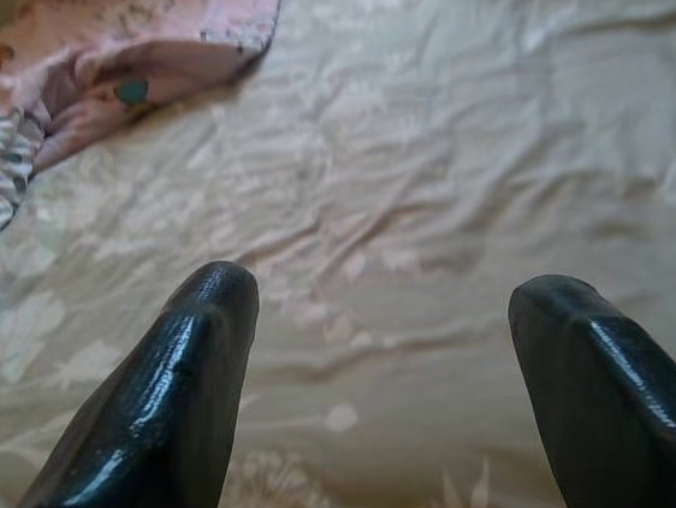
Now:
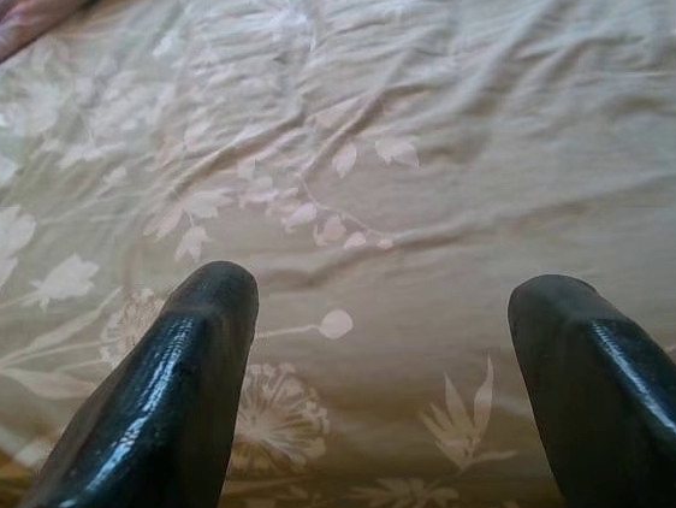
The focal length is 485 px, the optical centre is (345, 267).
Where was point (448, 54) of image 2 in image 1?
[447, 178]
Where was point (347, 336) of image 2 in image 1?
[351, 429]
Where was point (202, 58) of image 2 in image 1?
[231, 170]
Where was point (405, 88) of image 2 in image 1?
[409, 206]
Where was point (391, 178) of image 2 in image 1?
[396, 284]
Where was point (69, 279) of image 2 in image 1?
[91, 363]
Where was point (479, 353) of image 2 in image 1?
[476, 450]
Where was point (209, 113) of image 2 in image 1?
[234, 218]
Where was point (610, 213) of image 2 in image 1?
hidden
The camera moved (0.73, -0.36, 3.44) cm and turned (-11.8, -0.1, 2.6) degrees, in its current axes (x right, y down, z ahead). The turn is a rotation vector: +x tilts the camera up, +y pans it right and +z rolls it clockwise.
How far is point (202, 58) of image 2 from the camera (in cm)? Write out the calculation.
In image 1: (231, 170)
Lens distortion: small
Corrected for the turn = (231, 170) rotated by (11.8, 0.1, -2.6) degrees = (218, 66)
Parallax in x = 218 − 202 = 16 px
Pixels from centre = 218 − 345 = -127 px
Depth = (focal length × move right − pixels from centre × move ahead) ÷ parallax = (485 × 0.73 − (-127) × 3.44) ÷ 16 = (354.05 − (-436.88)) ÷ 16 = 790.93 ÷ 16 = 49.4 cm
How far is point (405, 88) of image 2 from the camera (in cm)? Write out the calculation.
In image 1: (409, 206)
Lens distortion: small
Corrected for the turn = (409, 206) rotated by (11.8, 0.1, -2.6) degrees = (408, 97)
Parallax in y = 97 − 88 = 9 px, too small to triangulate
Estimated depth ≈ 41.0 cm
